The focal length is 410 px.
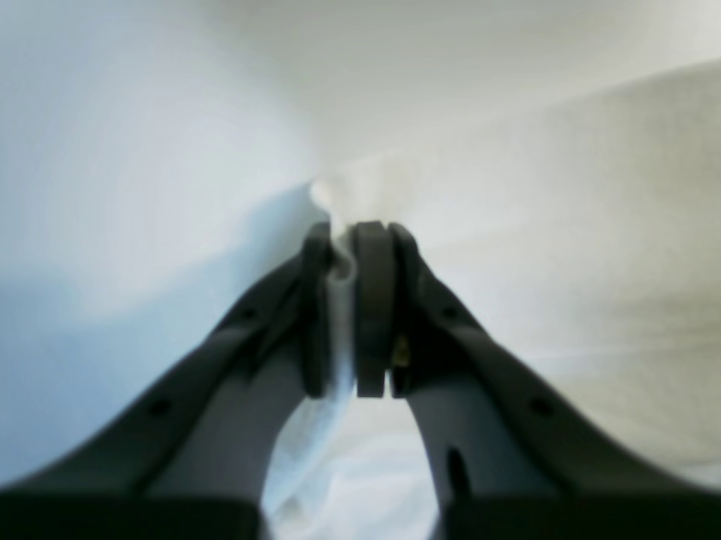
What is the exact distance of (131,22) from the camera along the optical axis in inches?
5.25

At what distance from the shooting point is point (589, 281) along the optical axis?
5.54 inches

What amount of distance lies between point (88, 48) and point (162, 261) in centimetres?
7.6

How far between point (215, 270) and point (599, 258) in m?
0.14

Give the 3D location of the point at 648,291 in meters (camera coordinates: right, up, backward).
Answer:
(0.099, -0.007, -0.141)

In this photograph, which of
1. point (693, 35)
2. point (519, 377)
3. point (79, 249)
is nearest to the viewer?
point (519, 377)

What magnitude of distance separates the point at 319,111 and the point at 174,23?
5.5 cm

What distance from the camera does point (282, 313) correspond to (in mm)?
89

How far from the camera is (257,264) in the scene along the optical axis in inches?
5.96

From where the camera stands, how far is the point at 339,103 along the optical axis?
0.436 feet

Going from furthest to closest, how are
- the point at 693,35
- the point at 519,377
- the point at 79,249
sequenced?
the point at 79,249 > the point at 693,35 > the point at 519,377

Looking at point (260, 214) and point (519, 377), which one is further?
point (260, 214)

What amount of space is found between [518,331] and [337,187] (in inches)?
3.20

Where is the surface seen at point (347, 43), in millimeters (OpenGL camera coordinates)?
(-4, 71, -128)

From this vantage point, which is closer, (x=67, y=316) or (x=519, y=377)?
(x=519, y=377)

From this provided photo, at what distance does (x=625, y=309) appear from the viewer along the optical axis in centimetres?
14.3

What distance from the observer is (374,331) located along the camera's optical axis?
0.10 m

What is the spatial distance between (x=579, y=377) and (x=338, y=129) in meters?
0.12

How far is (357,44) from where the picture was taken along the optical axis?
0.418ft

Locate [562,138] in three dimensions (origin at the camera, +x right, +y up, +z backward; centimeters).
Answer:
(6.3, 4.1, -12.7)

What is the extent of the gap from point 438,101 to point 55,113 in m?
0.14

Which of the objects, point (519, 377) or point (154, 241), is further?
point (154, 241)

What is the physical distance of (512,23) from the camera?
121mm
